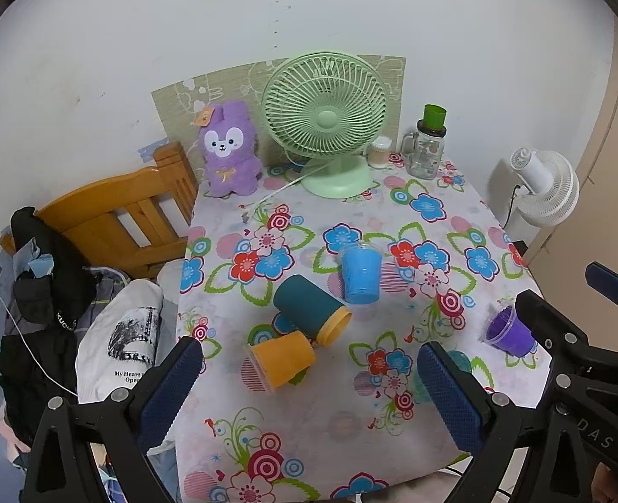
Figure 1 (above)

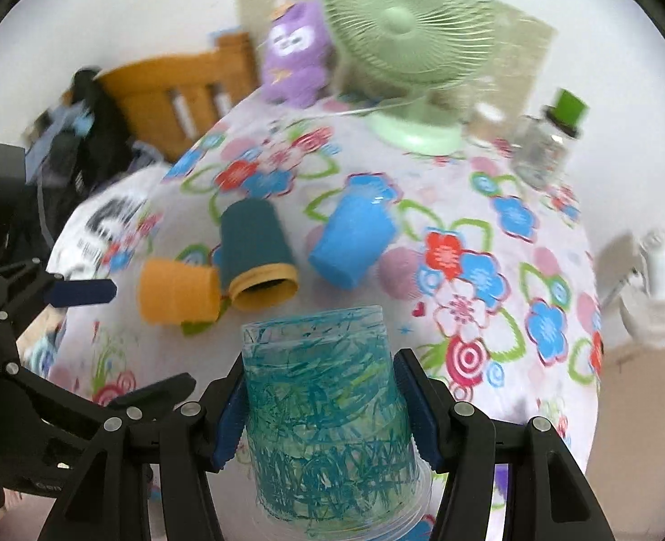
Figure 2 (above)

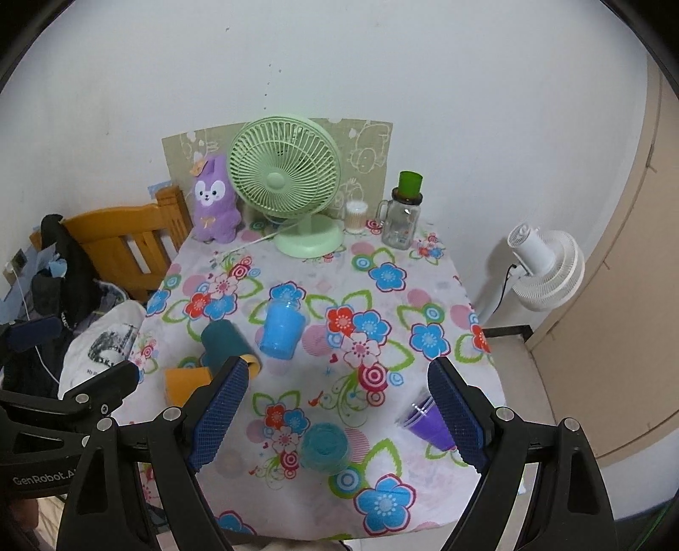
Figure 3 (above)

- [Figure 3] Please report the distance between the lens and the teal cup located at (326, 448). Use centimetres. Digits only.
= 25.8
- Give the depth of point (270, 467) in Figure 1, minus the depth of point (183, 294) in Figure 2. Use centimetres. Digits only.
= 4.7
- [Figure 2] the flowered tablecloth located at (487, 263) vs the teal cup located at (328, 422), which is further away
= flowered tablecloth
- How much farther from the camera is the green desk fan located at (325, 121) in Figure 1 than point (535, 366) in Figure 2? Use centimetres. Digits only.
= 15.2
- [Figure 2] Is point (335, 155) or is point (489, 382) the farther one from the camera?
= point (335, 155)
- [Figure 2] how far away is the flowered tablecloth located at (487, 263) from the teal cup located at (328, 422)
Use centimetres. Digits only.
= 30.1
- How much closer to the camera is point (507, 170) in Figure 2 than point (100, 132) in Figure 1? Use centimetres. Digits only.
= 7.4
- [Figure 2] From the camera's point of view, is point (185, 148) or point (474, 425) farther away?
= point (185, 148)
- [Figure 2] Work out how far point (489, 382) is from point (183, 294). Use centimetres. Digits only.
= 30.8
